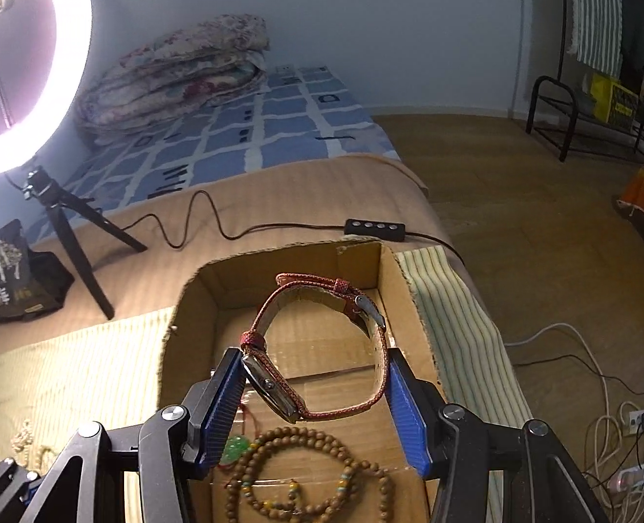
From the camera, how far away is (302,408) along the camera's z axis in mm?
96

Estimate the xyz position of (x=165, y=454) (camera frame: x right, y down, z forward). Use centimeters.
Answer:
(-3.8, 4.7, 5.5)

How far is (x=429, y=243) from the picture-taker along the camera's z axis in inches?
12.79

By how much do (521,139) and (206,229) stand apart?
1.596 metres

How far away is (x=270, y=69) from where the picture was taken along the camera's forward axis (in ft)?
4.009

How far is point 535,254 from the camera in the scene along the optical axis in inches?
28.22

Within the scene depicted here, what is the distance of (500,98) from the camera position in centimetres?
137.6

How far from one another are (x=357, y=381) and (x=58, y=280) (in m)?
0.438

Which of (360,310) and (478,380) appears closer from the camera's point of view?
(360,310)

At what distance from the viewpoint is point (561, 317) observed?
0.567 meters

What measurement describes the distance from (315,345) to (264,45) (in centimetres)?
95.8

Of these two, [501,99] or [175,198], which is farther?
[501,99]

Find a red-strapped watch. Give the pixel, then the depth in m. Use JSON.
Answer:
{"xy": [319, 343], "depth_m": 0.243}

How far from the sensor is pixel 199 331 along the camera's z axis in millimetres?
234

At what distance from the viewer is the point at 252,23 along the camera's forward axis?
2.462 ft

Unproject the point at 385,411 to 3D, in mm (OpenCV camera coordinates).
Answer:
(48, 110, 199)

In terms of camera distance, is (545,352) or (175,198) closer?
(175,198)

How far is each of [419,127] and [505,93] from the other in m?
0.707
